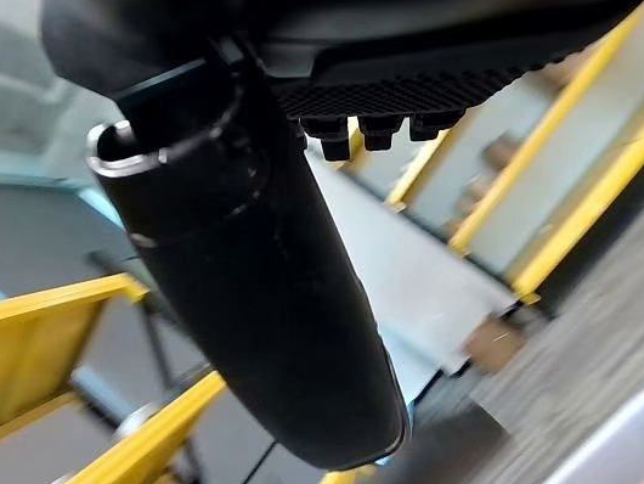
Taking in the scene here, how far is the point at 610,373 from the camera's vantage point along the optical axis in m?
1.168

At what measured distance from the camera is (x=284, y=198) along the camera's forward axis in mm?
61

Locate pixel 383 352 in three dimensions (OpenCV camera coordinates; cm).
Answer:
(1.5, 2.7, 9.0)

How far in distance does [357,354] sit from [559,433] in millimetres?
1545

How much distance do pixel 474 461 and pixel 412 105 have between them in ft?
0.618

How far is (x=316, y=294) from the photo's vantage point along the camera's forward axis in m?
0.068

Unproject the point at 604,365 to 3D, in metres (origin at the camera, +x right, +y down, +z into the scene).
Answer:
(0.990, 0.432, 1.219)

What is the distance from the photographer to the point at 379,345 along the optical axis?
8.8 cm

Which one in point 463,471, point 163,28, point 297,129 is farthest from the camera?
point 463,471

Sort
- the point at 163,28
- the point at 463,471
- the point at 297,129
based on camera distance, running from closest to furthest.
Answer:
the point at 163,28
the point at 297,129
the point at 463,471

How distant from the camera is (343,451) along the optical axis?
0.083 m

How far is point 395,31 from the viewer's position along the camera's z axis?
0.049 metres

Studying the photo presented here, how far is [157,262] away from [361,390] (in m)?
0.049

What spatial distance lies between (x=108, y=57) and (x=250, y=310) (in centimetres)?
4.3

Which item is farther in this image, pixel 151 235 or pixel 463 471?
pixel 463 471

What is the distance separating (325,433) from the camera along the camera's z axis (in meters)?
0.081

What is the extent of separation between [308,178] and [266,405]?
0.161 ft

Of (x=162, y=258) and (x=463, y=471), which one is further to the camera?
(x=463, y=471)

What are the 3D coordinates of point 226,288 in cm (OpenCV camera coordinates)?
(-1.7, 0.8, 6.6)

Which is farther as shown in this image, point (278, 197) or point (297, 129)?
point (297, 129)

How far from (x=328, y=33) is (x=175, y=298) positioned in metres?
0.051

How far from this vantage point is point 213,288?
66 millimetres

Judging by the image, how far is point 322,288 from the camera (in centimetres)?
6.9
